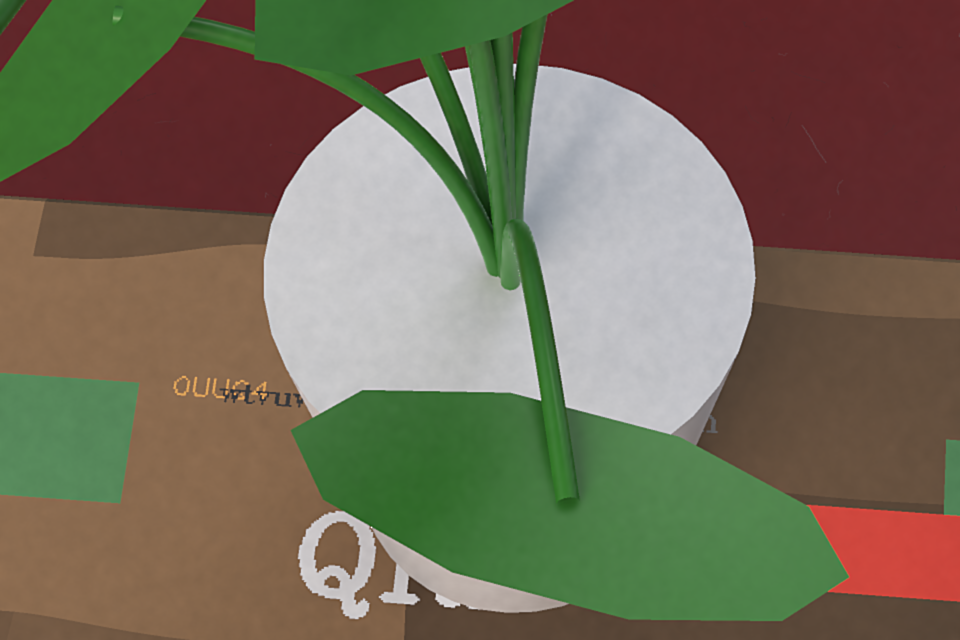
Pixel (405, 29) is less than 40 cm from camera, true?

No.

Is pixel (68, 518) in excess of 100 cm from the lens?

No.

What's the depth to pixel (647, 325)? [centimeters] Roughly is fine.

Roughly 70 cm from the viewpoint.

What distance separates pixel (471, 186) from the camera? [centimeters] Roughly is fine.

Looks like 68 cm.

